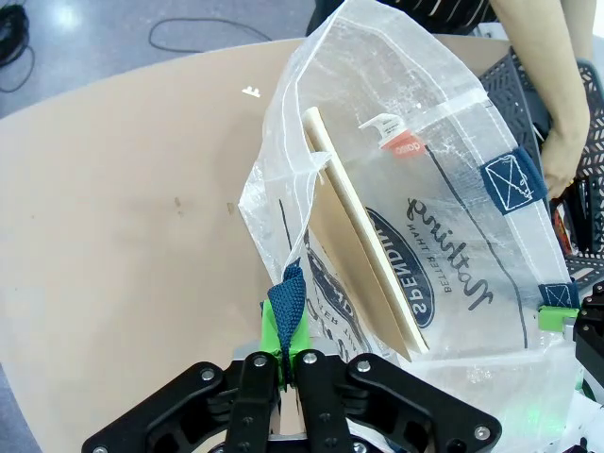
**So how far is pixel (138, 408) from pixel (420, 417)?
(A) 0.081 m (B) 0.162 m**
(A)

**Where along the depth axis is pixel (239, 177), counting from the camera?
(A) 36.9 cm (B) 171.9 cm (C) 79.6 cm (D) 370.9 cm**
(A)

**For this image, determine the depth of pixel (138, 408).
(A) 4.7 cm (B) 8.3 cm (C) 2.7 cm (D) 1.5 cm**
(B)

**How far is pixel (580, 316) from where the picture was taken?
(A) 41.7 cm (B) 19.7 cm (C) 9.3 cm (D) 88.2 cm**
(B)

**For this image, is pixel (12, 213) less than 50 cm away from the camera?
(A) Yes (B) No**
(A)

